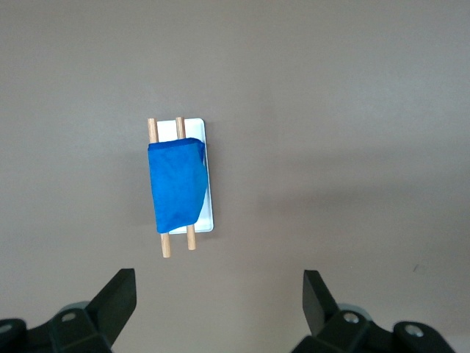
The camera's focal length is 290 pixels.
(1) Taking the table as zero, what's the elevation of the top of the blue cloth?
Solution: Around 138 millimetres.
